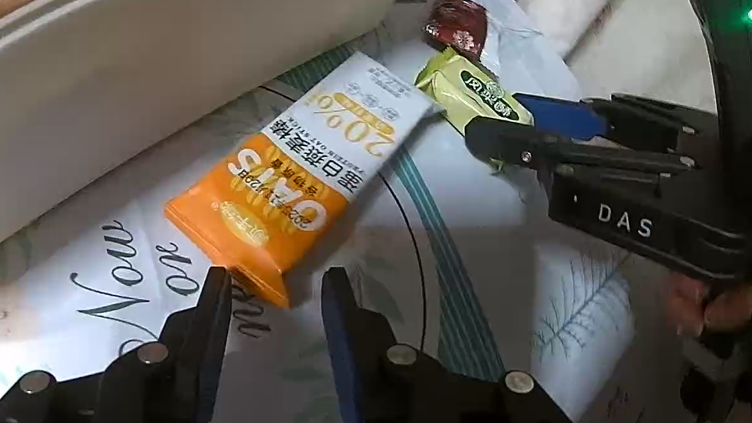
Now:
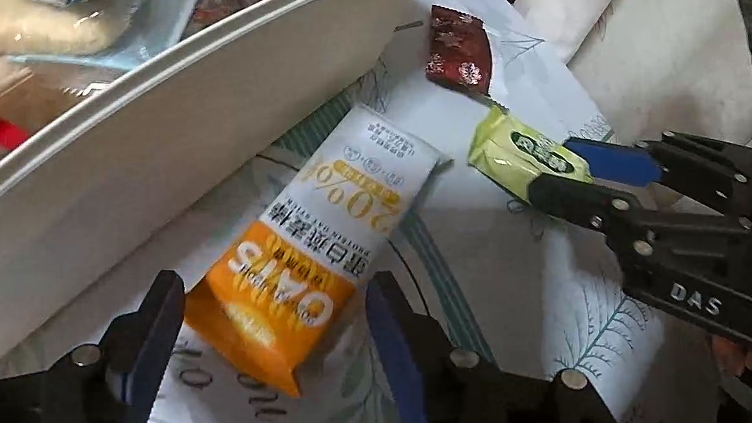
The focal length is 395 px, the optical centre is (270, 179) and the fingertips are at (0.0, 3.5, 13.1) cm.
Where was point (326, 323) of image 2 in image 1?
[320, 230]
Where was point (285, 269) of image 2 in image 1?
[282, 177]
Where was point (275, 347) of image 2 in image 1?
[267, 248]
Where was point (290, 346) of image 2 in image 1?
[282, 248]
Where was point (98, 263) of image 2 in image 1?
[102, 160]
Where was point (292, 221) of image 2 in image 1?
[292, 137]
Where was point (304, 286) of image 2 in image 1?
[299, 194]
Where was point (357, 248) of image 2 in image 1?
[352, 167]
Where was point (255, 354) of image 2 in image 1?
[245, 254]
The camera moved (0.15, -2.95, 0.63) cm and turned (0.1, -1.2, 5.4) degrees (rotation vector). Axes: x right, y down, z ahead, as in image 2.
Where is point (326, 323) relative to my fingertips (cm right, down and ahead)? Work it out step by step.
Same point in image 1: (320, 230)
Lens distortion: too large to triangulate
Estimated depth ≈ 11.8 cm
Right of the camera ≈ 1.8 cm
Down from the camera ≈ 4.6 cm
From the fingertips = (right, down, depth) − fingertips = (1.8, 4.6, 11.8) − (0.0, 3.5, 13.1) = (1.8, 1.1, -1.3) cm
If I closed now, would that point be between the fingertips? yes
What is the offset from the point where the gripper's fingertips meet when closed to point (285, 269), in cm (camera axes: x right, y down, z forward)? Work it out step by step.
Same point in image 1: (282, 177)
Lens distortion: small
Corrected for the turn = (282, 177) rotated by (-0.1, 1.2, -5.4) degrees = (290, 176)
Shift in y = 176 − 269 = -93 px
Pixels from centre = 176 − 179 = -3 px
Depth = (focal length × move down − pixels from centre × move ahead) ÷ shift = (395 × (-2.95) − (-3) × 0.63) ÷ (-93) = (-1165.25 − (-1.89)) ÷ (-93) = -1163.36 ÷ (-93) = 12.5 cm
Right of the camera = (x − centre x) × depth ÷ focal length = (285 − 270) × 12.5 ÷ 395 = 0.5 cm
Down from the camera = (y − centre y) × depth ÷ focal length = (269 − 179) × 12.5 ÷ 395 = 2.8 cm
From the fingertips = (right, down, depth) − fingertips = (0.5, 2.8, 12.5) − (0.0, 3.5, 13.1) = (0.5, -0.7, -0.6) cm
If I closed now, would that point be between the fingertips? yes
